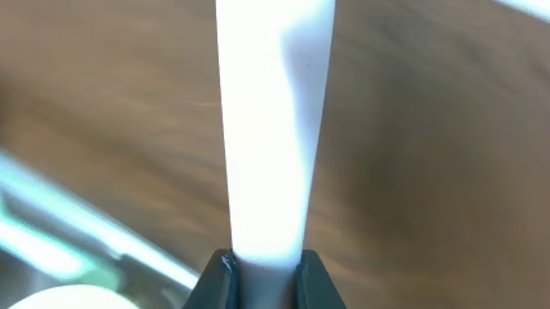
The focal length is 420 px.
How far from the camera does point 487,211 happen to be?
38.5 cm

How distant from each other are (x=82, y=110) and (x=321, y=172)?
216 millimetres

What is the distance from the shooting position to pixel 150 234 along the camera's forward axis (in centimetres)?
33.9

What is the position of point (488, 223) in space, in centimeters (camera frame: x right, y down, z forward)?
(19.0, 6.1, 38.2)

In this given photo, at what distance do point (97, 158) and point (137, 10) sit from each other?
149mm

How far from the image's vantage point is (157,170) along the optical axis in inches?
13.94

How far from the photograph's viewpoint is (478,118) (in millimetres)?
410

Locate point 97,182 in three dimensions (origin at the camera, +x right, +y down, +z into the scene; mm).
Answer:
(-147, 23, 344)

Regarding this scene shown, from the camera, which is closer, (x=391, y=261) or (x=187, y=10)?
(x=391, y=261)

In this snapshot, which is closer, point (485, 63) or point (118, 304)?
point (118, 304)

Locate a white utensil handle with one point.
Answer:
[273, 69]

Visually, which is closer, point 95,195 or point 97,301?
point 97,301

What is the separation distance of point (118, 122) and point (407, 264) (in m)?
0.275

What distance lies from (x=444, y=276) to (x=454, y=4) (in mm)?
280

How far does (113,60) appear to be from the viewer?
37.6 cm

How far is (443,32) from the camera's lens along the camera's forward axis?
1.420 feet

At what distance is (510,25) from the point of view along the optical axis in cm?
44.8

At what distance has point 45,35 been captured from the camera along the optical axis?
1.225ft
